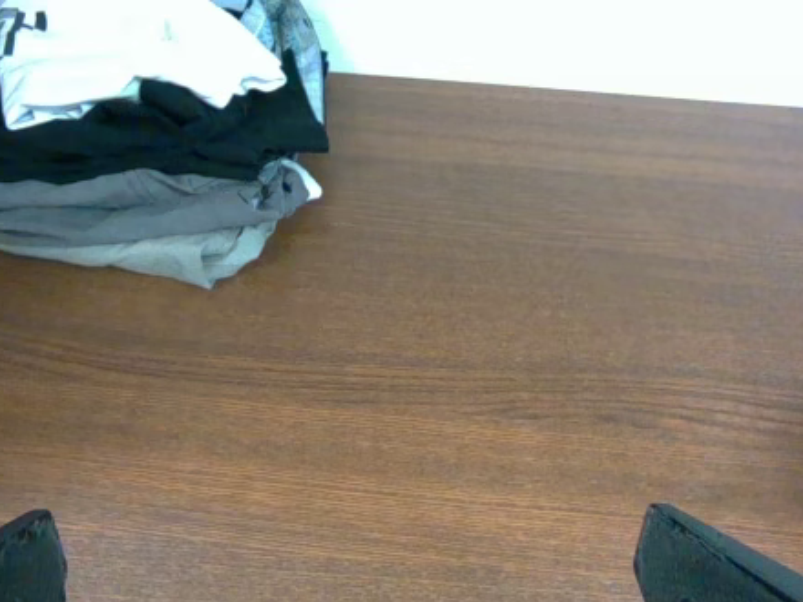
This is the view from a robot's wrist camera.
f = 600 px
### How big is the gap between the gripper tips and the dark cloth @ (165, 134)? Answer in m. Round it.
0.40 metres away.

